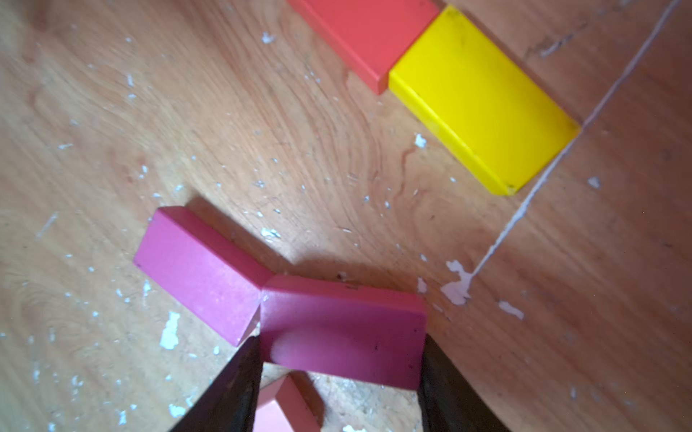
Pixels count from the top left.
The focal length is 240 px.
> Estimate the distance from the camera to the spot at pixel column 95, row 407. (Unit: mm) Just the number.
141
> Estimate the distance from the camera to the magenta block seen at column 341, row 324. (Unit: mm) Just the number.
86
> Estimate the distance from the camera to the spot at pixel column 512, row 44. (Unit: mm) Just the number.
94
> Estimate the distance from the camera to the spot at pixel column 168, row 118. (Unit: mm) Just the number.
122
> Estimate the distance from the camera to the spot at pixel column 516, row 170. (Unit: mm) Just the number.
83
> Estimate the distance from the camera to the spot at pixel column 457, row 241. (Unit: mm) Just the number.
101
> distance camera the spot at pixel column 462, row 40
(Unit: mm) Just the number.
84
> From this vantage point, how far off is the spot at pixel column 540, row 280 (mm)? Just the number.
97
